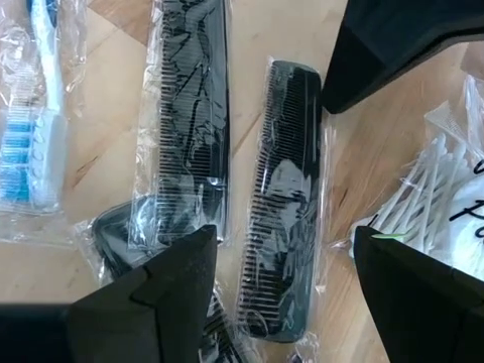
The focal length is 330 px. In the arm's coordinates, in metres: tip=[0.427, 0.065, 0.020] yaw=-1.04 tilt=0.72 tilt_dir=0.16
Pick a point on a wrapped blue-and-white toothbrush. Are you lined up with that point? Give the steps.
Wrapped blue-and-white toothbrush: pixel (34, 132)
Spot straight below the gripper: (257, 247)
Error right in the picture ≈ -0.087 m
Error up in the picture ≈ 0.039 m
Picture right, in the arm's axes = (cos(yaw), sin(yaw)) = (cos(-1.04), sin(-1.04)) = (0.506, -0.862)
Picture up, in the arm's axes = (-sin(yaw), cos(yaw)) = (0.862, 0.506)
Move = error right × picture right + error up × picture up = -0.087 × (0.506, -0.862) + 0.039 × (0.862, 0.506) = (-0.010, 0.095) m
Target = tip + move = (0.427, 0.065) + (-0.010, 0.095) = (0.417, 0.160) m
Length of the move = √((-0.010)² + 0.095²) = 0.096 m
Lined up (within 0.02 m)? 0.096 ≥ 0.02, so no
